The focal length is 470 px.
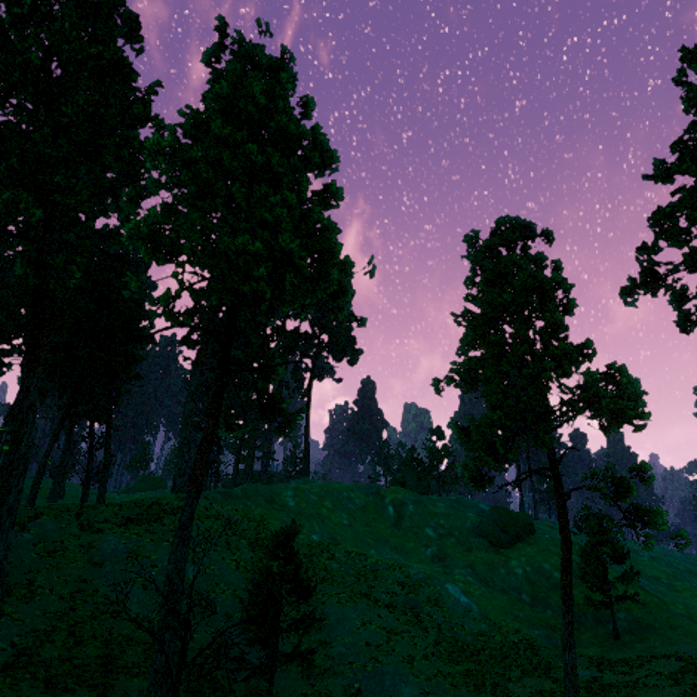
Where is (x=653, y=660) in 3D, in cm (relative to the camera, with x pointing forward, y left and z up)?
(2791, -1851, -1893)

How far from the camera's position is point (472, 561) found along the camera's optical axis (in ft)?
140

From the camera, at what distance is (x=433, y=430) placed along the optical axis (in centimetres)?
6724

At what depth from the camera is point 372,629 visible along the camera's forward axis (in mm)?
25674

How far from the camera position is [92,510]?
96.9 feet

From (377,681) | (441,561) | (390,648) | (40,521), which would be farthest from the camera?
(441,561)

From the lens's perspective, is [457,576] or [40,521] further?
[457,576]

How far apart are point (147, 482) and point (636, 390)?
70.7m

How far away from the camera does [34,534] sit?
24.7 metres

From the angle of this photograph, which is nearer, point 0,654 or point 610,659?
point 0,654

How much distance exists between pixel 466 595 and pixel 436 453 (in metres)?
29.8

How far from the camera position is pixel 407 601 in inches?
1237

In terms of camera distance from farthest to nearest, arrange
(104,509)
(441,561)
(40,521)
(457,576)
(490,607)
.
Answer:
(441,561) > (457,576) > (490,607) > (104,509) > (40,521)

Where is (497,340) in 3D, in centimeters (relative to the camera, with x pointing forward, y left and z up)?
(2071, -662, 35)

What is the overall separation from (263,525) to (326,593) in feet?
32.4

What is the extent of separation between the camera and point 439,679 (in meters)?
23.2

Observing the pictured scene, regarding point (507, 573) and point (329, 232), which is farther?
point (507, 573)

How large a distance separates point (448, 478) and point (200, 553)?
154ft

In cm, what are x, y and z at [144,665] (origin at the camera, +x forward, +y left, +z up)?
(1718, 725, -1132)

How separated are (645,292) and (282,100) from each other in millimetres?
29150

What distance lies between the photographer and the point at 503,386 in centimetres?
1953

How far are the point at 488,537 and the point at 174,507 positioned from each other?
99.5 feet

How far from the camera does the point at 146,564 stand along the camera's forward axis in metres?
23.1
